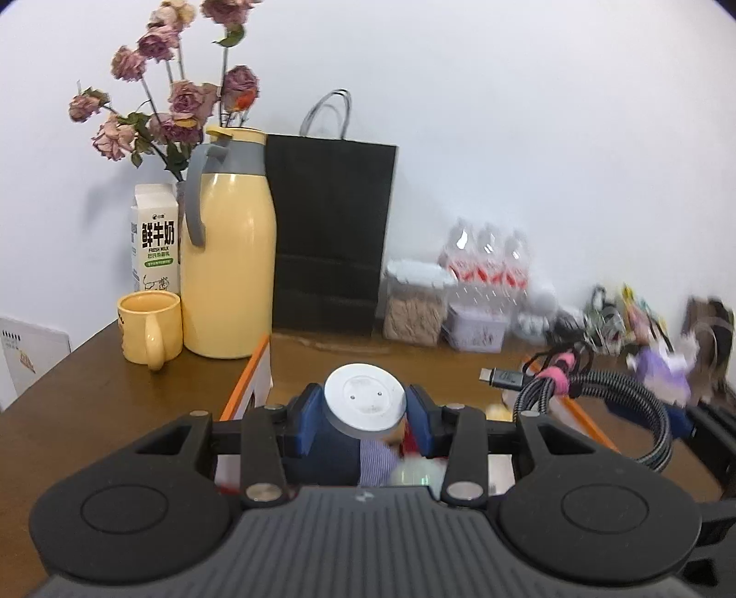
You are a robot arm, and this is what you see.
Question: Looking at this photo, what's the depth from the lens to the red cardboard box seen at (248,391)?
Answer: 11.4 inches

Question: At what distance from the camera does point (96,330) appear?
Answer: 26.9 inches

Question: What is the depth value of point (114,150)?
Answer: 14.5 inches

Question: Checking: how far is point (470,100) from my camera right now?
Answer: 23.0 inches

